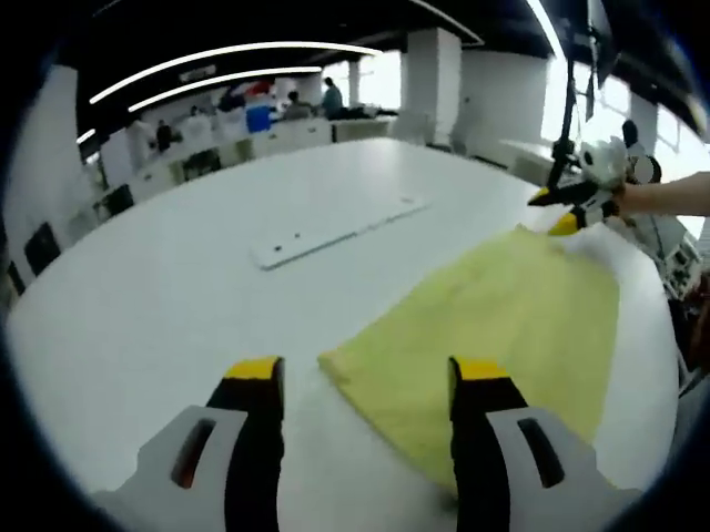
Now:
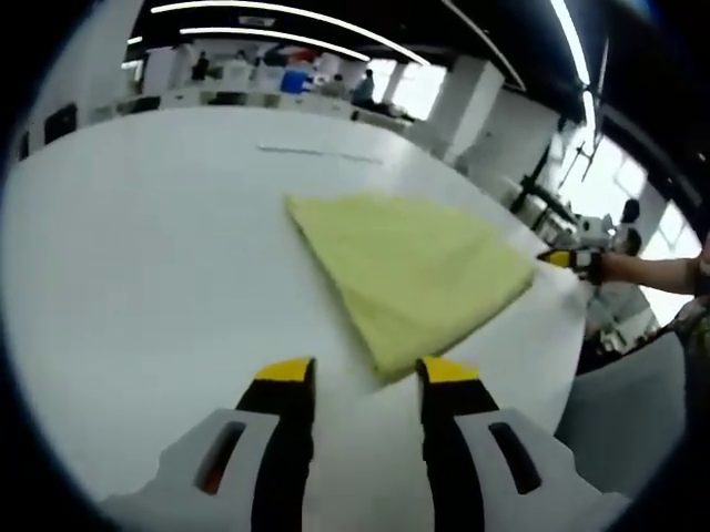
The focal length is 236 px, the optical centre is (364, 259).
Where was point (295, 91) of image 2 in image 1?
[264, 127]
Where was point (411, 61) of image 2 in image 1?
[361, 55]
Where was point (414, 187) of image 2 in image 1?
[496, 238]
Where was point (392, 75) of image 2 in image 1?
[350, 76]
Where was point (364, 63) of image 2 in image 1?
[318, 74]
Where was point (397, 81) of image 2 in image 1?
[357, 80]
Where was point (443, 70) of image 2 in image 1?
[396, 53]
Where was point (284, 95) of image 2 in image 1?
[254, 136]
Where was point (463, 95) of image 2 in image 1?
[429, 71]
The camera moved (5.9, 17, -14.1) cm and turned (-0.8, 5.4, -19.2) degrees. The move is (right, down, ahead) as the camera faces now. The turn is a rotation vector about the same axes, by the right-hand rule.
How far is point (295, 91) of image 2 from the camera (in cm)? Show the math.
Match in image 1: (264, 127)
Lens distortion: too large to triangulate
Depth ~ 180.9 cm
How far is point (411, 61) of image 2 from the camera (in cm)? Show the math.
Match in image 1: (361, 55)
Lens distortion: too large to triangulate
Depth ~ 414.6 cm
